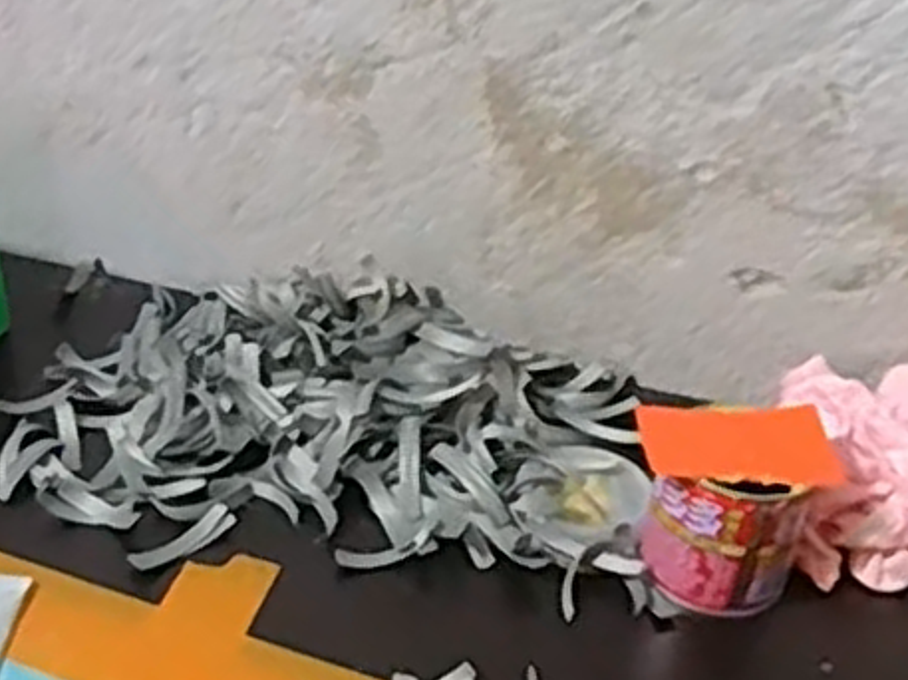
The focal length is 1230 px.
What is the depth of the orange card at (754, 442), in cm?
53.4
